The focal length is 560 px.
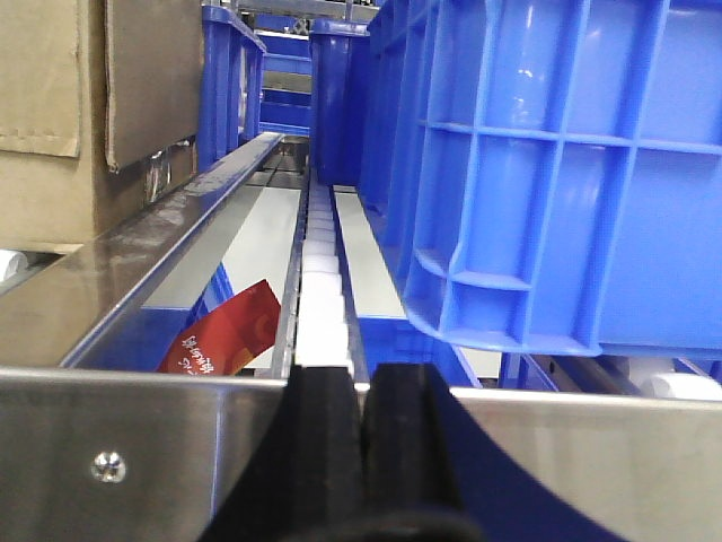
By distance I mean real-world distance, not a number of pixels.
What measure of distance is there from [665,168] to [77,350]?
0.215 metres

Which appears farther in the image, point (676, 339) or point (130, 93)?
point (130, 93)

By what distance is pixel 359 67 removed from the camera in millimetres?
584

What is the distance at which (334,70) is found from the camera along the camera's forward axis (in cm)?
59.0

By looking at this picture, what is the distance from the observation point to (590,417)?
0.163 meters

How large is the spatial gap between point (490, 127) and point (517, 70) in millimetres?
21

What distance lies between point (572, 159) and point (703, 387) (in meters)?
0.126

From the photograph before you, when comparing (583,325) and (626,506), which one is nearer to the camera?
(626,506)

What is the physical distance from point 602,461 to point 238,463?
4.13 inches

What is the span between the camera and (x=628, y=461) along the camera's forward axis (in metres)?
0.165

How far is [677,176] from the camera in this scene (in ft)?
0.698

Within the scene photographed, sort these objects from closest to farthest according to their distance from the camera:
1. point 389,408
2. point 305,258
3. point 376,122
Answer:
1. point 389,408
2. point 305,258
3. point 376,122

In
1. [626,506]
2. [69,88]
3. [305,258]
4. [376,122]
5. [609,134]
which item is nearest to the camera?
[626,506]

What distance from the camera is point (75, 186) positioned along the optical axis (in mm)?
290

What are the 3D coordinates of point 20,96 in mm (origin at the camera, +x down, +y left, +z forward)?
(-76, 165, 272)

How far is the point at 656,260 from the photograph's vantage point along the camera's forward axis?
22.3 centimetres

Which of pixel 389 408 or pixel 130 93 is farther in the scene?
pixel 130 93

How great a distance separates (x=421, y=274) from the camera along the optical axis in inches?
9.64

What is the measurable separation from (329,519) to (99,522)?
4.24 inches

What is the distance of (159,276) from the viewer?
26.0cm

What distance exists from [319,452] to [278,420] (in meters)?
0.013

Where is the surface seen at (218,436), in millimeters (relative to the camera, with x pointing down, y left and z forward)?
(50, 38, 150)

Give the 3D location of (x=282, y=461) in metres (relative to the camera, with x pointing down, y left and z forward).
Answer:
(0.029, 0.011, 0.078)
